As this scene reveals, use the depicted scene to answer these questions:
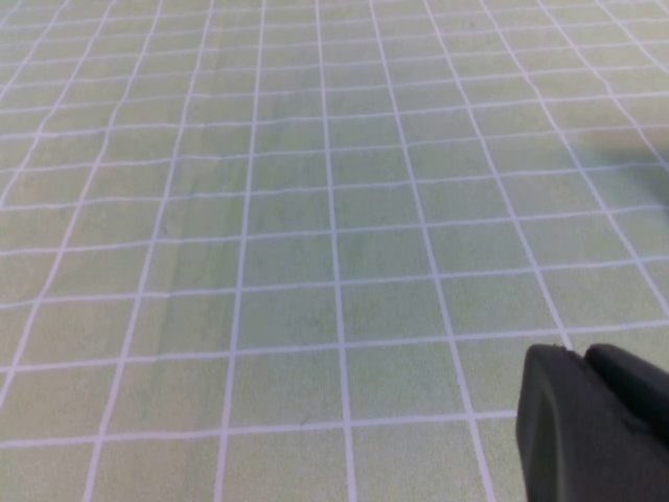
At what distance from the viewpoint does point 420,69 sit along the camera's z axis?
0.461m

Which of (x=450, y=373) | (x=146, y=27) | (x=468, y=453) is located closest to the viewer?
(x=468, y=453)

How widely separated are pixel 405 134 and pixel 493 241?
112mm

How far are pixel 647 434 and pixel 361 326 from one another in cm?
20.0

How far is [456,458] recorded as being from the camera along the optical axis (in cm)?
23.0

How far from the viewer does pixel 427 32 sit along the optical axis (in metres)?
0.507

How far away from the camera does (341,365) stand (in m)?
0.265

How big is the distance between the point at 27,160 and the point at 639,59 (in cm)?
41.8

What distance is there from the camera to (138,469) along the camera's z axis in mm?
236

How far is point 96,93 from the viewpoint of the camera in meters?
0.462

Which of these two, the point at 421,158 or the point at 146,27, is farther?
the point at 146,27

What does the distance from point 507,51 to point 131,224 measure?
0.303m

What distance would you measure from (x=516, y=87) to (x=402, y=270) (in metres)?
0.198

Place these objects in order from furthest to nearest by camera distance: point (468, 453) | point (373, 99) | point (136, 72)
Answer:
point (136, 72)
point (373, 99)
point (468, 453)

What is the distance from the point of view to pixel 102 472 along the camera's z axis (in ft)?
0.773

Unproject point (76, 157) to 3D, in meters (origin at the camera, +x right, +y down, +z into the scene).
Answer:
(-0.160, -0.065, 0.401)

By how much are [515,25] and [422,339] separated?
13.34 inches

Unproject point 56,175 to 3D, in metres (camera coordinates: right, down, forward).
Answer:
(-0.166, -0.051, 0.387)

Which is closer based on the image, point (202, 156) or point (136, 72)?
point (202, 156)

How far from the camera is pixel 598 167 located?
1.168ft

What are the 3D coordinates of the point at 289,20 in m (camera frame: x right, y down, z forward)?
(-0.036, -0.206, 0.546)

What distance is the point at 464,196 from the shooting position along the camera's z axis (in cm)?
34.5

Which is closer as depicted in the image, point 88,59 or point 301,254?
point 301,254
